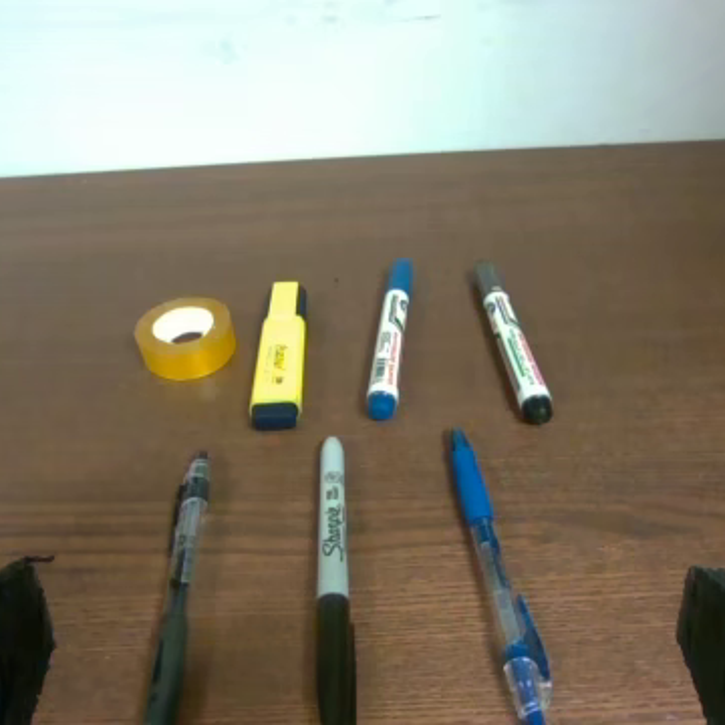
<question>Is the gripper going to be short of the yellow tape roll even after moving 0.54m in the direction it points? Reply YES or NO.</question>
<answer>NO</answer>
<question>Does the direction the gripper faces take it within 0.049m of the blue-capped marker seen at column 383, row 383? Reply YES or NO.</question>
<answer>NO</answer>
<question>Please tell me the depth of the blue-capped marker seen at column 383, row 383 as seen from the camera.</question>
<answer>I'd say 0.336m.</answer>
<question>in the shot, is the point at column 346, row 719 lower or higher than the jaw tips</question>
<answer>In the shot, the point at column 346, row 719 appears lower than the jaw tips.</answer>
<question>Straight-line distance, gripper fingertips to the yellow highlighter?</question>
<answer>The yellow highlighter is 0.267m away.</answer>
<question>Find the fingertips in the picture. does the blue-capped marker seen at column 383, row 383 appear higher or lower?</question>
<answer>In the picture, the blue-capped marker seen at column 383, row 383 appears higher than the fingertips.</answer>
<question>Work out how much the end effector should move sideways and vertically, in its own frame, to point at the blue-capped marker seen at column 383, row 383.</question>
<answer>It's 0.005m right and 0.079m down in the gripper's frame.</answer>
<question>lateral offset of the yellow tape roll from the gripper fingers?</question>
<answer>0.110m left.</answer>
